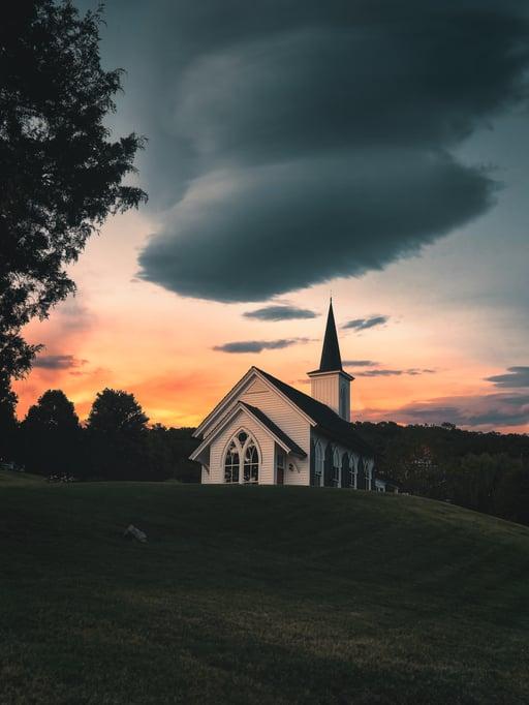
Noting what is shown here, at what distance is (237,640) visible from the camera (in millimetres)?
11852

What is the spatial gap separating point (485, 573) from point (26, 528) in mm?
17127

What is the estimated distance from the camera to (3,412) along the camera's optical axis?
76.4 m

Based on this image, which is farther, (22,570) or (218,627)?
(22,570)

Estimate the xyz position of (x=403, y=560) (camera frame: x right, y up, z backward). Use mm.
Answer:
(5294, -7931, -26188)

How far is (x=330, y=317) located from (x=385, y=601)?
50.3 meters

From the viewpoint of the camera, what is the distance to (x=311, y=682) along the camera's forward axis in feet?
33.7

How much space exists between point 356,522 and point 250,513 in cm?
500

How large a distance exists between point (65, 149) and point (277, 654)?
59.0 feet

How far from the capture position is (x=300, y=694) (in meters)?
9.69

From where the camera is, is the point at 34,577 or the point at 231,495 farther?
the point at 231,495

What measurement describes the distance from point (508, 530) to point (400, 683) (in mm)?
28569

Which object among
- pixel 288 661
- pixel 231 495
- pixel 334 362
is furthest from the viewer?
pixel 334 362

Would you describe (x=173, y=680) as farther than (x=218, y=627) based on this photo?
No

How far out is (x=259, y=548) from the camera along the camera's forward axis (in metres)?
25.0

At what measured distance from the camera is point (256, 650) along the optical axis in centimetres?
1139

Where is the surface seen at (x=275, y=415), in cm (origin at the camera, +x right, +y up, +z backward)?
(76, -439, -4825)

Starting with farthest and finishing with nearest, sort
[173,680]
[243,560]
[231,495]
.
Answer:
[231,495], [243,560], [173,680]

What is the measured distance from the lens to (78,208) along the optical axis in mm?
23875

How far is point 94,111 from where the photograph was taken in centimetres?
2436

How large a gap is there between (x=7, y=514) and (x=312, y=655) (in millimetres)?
14939

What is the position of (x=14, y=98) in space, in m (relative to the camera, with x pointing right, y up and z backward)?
(-8.14, 8.28, -22.44)

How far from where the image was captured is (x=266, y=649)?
37.9 ft
